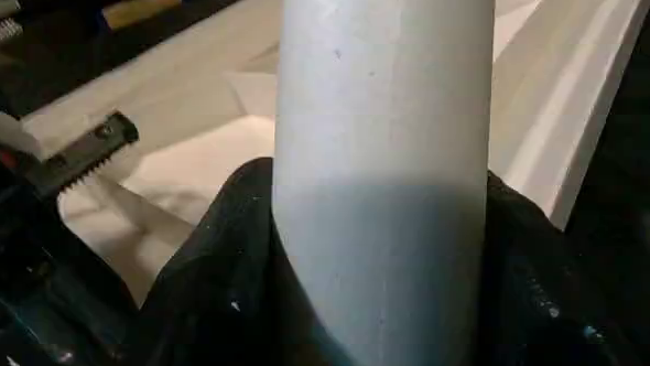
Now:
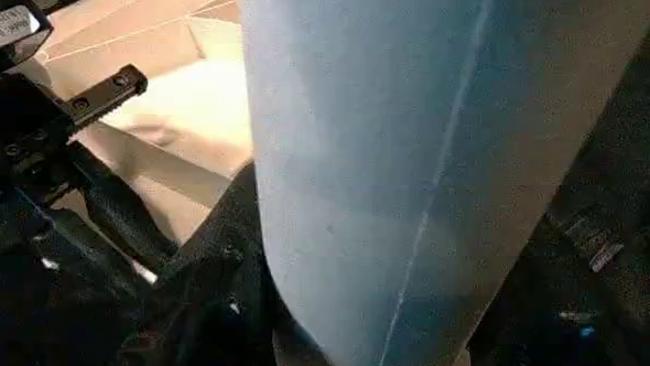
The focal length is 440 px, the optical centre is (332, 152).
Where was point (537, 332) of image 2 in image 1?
on the gripper
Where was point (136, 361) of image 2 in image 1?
on the gripper
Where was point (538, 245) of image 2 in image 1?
on the gripper
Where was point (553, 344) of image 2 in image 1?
on the gripper
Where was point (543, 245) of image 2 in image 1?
on the gripper
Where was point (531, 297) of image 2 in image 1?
on the gripper
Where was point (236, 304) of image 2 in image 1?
on the gripper
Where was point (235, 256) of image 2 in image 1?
on the gripper
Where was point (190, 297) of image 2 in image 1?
on the gripper
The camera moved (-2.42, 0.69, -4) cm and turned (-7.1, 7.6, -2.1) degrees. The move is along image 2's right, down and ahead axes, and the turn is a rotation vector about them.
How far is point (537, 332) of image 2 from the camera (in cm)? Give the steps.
In image 1: it moves with the camera, so can't triangulate
Estimated depth ≈ 6.5 cm
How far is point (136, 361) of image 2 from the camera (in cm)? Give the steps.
In image 1: it moves with the camera, so can't triangulate
Estimated depth ≈ 5.6 cm
